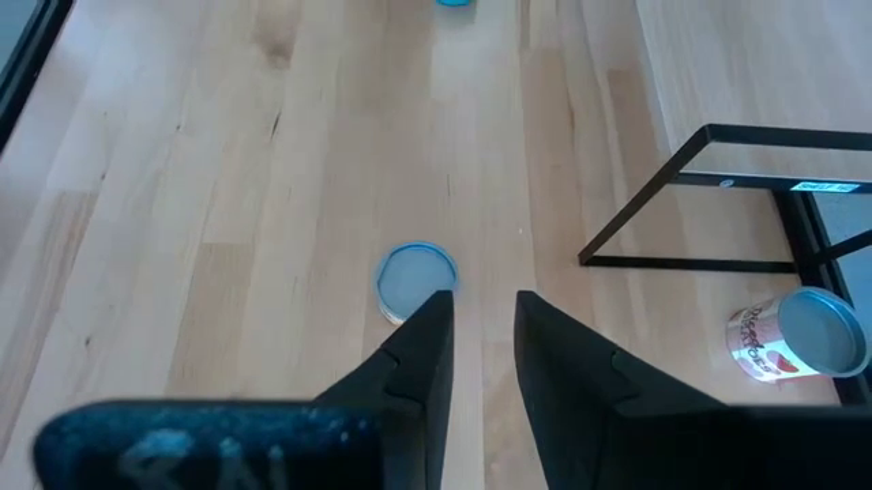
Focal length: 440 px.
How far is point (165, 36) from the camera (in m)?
0.450
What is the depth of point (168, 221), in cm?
37.0
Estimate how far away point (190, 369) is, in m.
0.325
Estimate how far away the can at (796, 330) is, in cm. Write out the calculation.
Physical size ≈ 6.1 cm
Endpoints: (794, 292), (800, 376)
Size in pixels = √((800 - 794)² + (376 - 292)²) = 84 px
Distance = focal length · physical size / size in pixels = 440 · 6.1 / 84 = 32.0 cm
